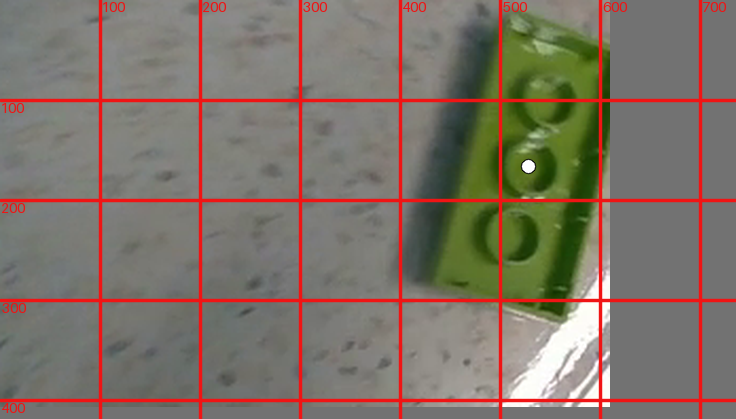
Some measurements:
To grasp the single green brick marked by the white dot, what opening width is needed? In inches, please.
1.3 inches
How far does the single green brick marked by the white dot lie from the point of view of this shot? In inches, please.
7.4 inches
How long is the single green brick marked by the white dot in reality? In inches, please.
2.5 inches
